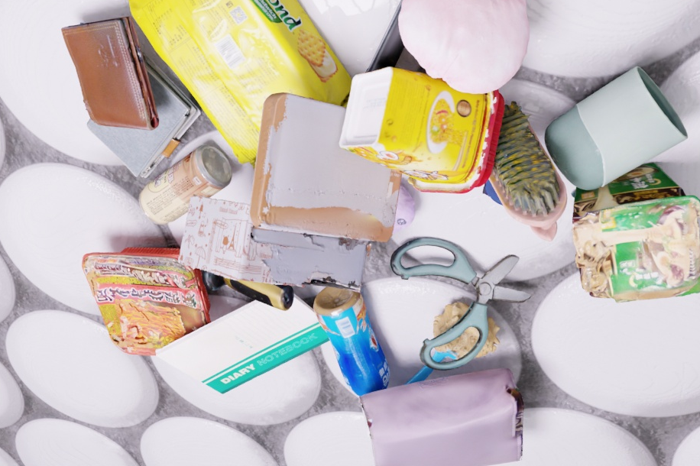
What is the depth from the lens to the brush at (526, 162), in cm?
69.1
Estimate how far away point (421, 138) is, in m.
0.624
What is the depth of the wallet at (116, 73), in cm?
77.5
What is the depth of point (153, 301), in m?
0.932
